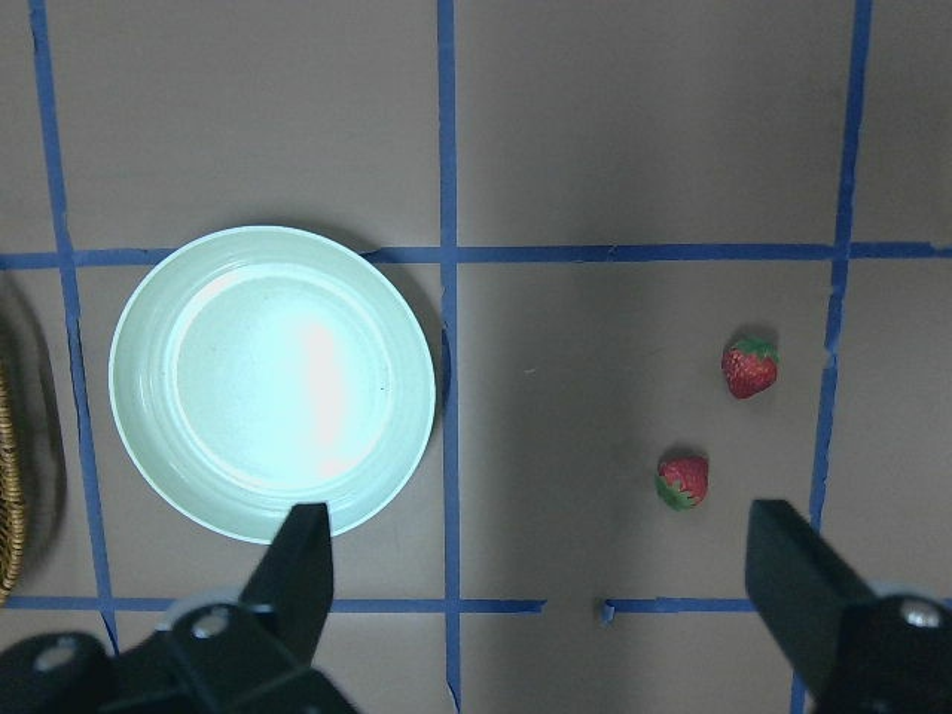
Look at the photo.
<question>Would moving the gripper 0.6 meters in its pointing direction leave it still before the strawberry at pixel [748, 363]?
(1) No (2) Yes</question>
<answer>1</answer>
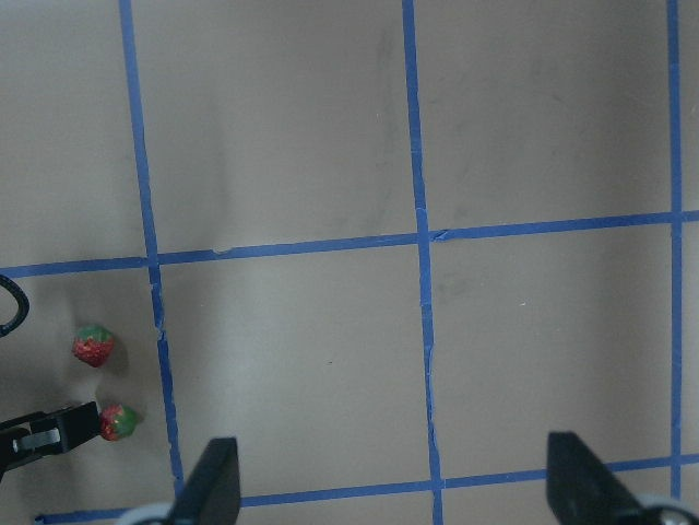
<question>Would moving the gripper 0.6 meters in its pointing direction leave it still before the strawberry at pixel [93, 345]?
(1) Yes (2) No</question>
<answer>2</answer>
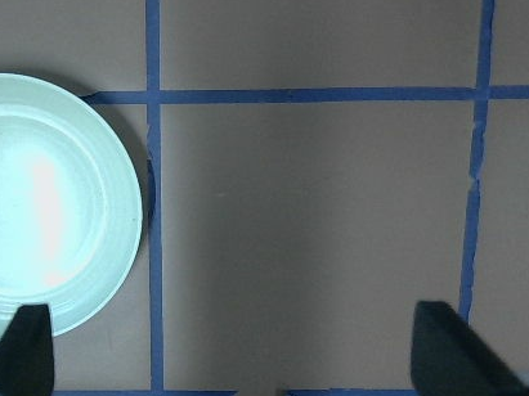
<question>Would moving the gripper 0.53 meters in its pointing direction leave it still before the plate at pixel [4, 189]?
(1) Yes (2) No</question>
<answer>2</answer>
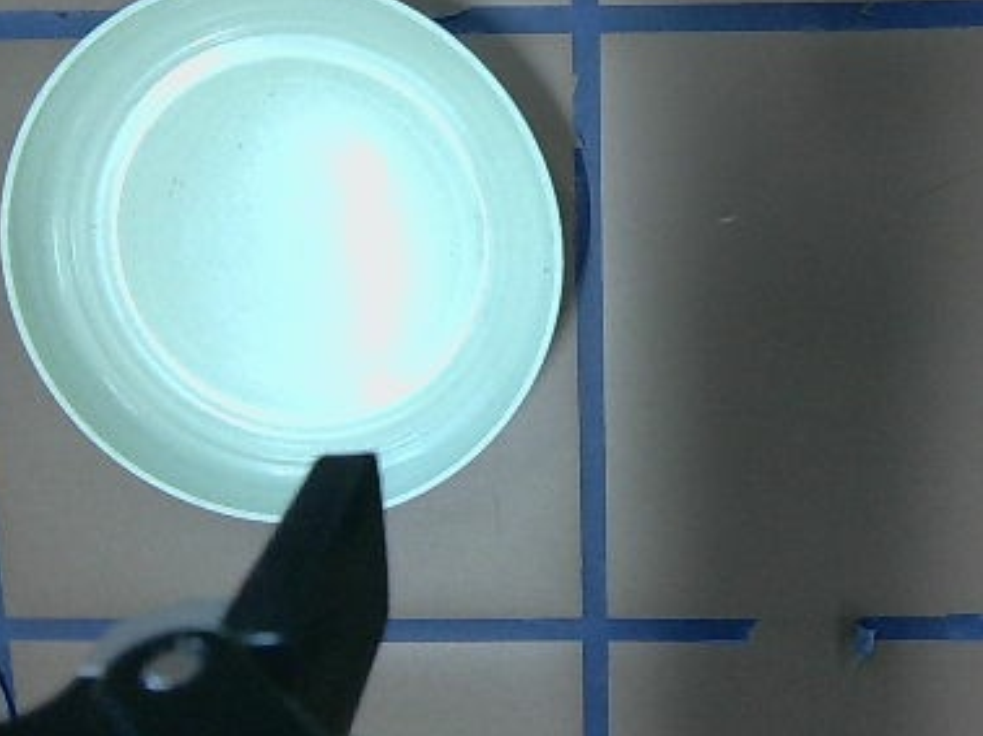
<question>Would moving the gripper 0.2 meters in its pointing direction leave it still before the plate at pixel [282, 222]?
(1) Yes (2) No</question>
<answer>1</answer>
